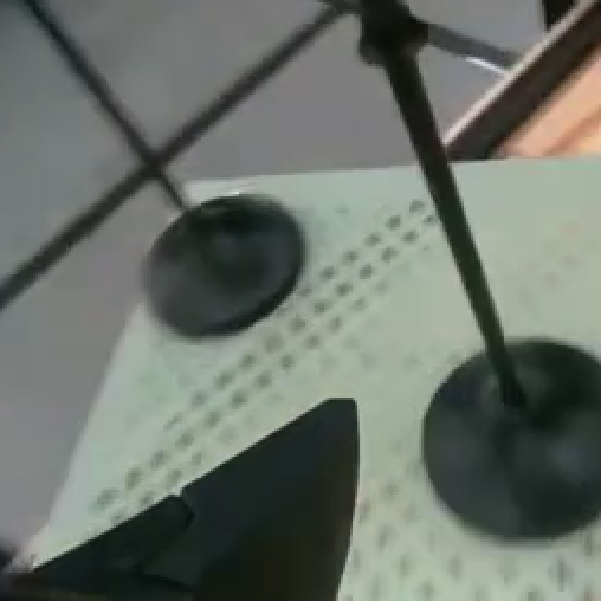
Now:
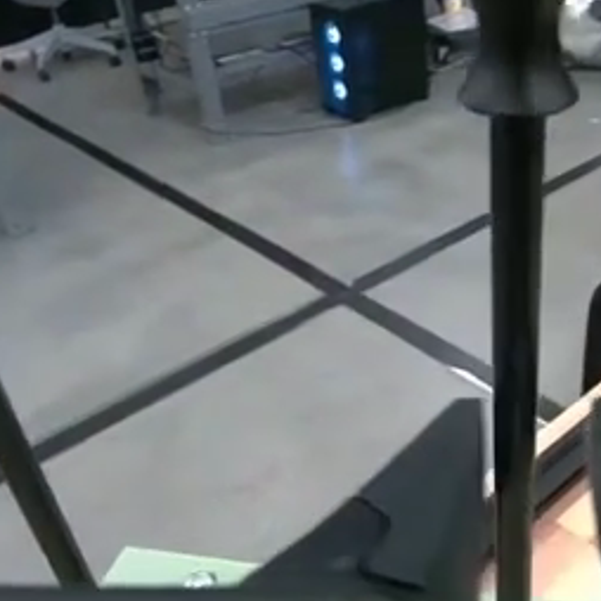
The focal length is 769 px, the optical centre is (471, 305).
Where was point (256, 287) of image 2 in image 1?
[261, 11]
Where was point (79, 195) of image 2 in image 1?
out of view
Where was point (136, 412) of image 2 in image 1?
[182, 152]
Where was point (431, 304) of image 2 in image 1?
out of view
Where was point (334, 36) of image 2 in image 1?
out of view
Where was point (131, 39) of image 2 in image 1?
out of view
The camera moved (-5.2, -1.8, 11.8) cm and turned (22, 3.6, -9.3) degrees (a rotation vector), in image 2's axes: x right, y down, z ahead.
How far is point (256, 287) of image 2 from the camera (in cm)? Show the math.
Match in image 1: (261, 11)
Lens distortion: small
Corrected for the turn = (261, 11) rotated by (-22, -3.6, 9.3) degrees = (250, 285)
Shift in x = 250 − 256 = -6 px, too small to triangulate
Depth ≈ 222.6 cm
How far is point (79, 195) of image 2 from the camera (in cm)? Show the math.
Match in image 1: out of view, so can't triangulate
Depth ≈ 276.9 cm
